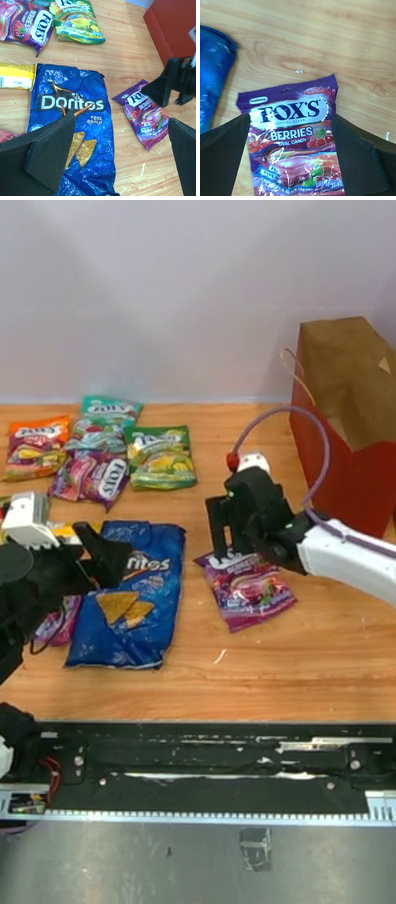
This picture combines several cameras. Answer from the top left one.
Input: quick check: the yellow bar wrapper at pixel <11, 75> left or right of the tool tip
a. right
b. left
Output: b.
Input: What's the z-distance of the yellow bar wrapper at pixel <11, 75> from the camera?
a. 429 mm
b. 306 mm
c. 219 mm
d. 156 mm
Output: b.
